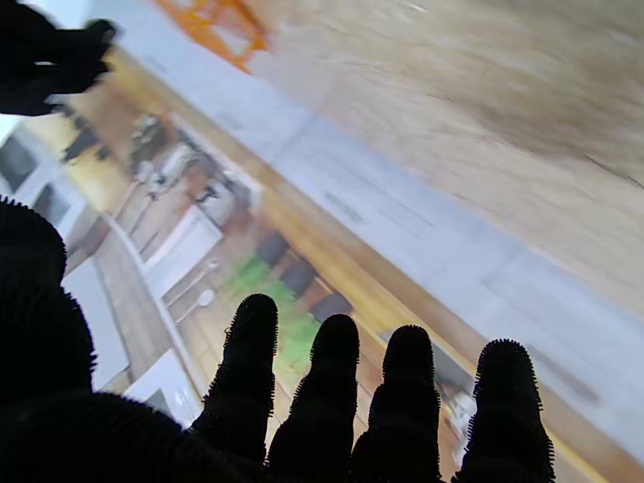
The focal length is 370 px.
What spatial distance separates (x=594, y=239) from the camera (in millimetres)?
301

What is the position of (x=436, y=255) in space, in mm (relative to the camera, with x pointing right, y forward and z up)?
(150, 491, -19)

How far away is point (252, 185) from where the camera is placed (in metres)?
0.673

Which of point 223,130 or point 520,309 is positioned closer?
point 520,309

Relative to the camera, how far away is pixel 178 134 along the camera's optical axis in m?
0.795

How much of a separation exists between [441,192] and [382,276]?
137 mm

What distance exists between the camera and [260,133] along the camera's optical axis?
706 millimetres

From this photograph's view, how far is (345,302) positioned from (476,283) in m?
0.171

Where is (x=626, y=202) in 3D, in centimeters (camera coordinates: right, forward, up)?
(18.6, 23.1, 2.4)

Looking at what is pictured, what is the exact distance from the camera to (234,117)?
75.2cm

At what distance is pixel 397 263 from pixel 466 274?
0.292 ft

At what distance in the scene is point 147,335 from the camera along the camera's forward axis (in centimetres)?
63.1

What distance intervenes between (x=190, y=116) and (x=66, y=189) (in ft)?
1.287

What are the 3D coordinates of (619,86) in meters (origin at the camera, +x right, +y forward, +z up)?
(0.131, 0.168, 0.068)

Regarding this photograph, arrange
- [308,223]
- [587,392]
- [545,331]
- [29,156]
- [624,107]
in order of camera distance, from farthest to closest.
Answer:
[29,156] → [308,223] → [545,331] → [587,392] → [624,107]

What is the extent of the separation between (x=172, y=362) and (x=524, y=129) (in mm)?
568

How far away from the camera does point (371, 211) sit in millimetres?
555

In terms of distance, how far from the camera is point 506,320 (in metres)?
0.428

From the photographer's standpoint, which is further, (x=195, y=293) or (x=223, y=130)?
(x=223, y=130)

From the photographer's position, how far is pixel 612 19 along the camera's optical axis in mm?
146

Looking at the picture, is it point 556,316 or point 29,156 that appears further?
point 29,156

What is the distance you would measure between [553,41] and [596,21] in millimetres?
24

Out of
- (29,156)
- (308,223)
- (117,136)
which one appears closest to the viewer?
(308,223)
